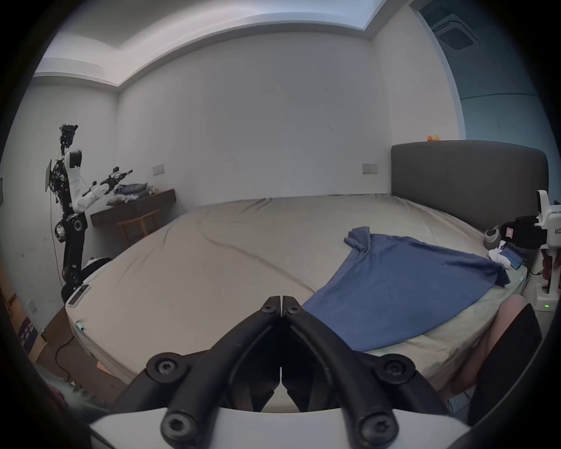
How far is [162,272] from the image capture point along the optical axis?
1.601 feet

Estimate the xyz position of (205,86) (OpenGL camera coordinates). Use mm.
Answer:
(-743, 1360, -1150)

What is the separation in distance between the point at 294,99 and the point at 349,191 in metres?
1.004

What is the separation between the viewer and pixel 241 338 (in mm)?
62

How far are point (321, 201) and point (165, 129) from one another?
1.740m

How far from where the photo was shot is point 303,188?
149.5 cm

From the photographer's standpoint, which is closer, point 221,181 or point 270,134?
point 270,134

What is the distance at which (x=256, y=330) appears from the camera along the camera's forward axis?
0.228 ft

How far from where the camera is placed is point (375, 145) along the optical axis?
4.342 ft

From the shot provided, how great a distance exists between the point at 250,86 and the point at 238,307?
169.9cm

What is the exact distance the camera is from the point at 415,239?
21.23 inches

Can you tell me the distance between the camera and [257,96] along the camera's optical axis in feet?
3.968

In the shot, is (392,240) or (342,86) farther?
(342,86)

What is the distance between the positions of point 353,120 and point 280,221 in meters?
1.229

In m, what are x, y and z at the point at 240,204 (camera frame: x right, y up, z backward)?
(-0.351, 0.182, -1.397)

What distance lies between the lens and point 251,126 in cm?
131.2

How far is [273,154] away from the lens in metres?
1.397

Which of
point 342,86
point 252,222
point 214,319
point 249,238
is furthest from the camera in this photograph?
point 342,86

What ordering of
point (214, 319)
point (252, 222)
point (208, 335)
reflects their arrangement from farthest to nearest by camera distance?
point (252, 222) > point (214, 319) > point (208, 335)

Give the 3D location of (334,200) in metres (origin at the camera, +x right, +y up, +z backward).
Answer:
(0.433, 0.197, -1.277)

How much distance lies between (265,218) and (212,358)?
932 millimetres

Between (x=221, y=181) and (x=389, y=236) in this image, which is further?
(x=221, y=181)

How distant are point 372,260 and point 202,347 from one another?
50.9 centimetres
